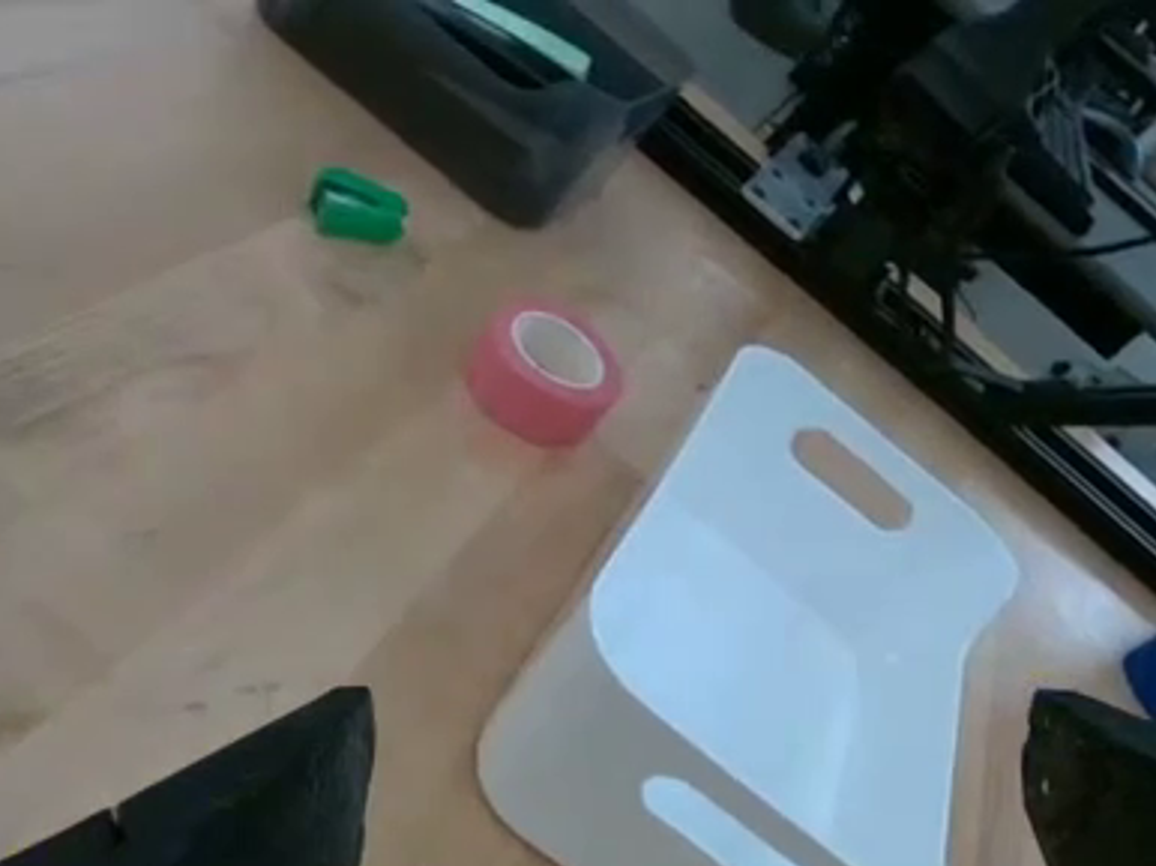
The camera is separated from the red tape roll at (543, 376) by 14.9 in.
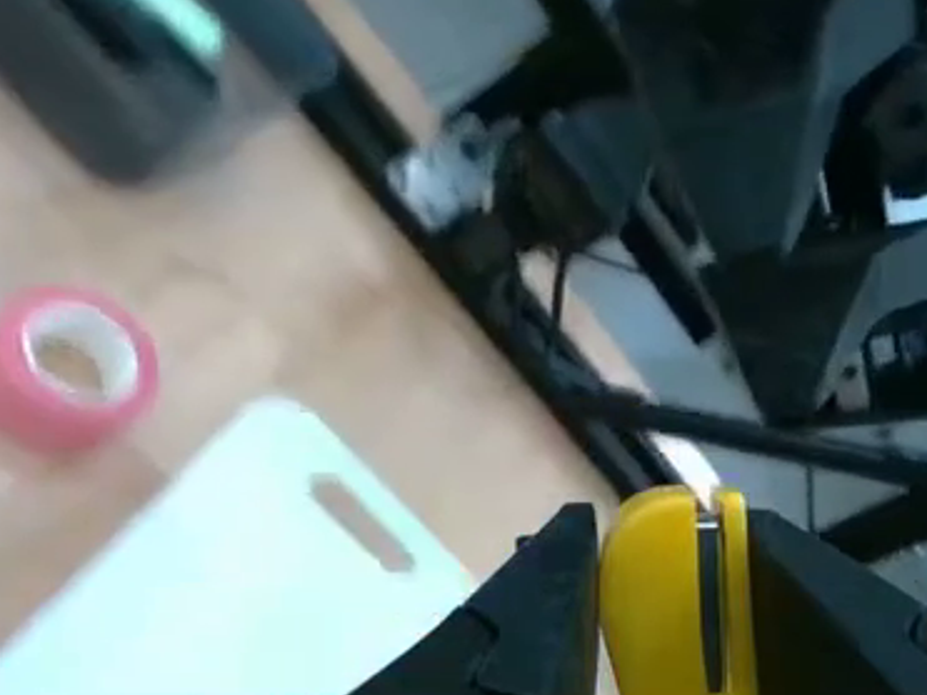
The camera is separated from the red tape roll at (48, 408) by 11.8 in.
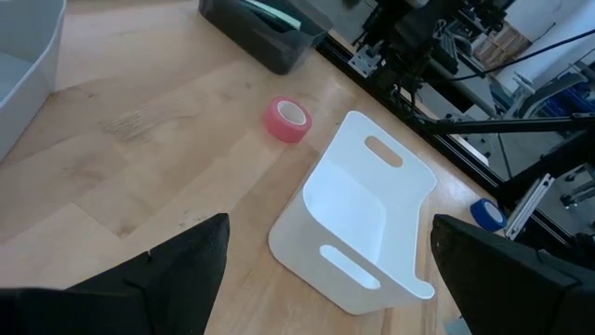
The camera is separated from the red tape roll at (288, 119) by 15.9 in.
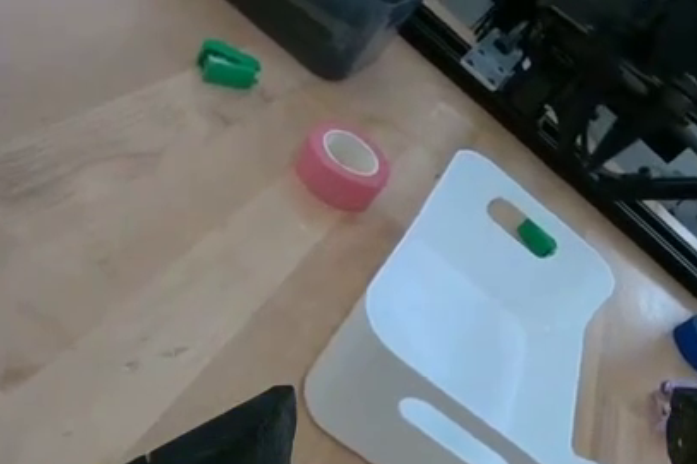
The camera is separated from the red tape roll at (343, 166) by 14.4 in.
